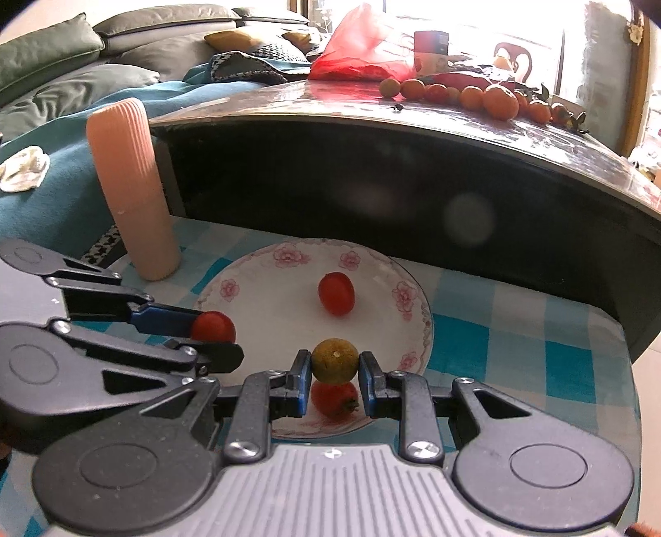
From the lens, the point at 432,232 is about 9.9 inches away.
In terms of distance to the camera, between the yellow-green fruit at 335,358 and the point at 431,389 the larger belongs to the yellow-green fruit at 335,358.
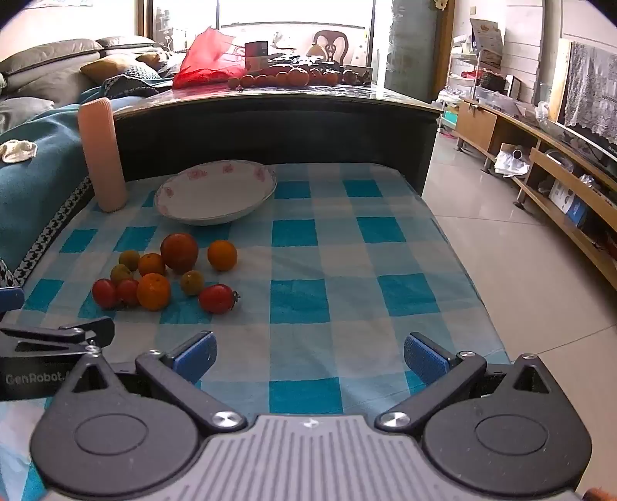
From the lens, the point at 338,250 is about 12.6 inches away.
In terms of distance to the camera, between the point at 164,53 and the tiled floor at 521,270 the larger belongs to the point at 164,53.
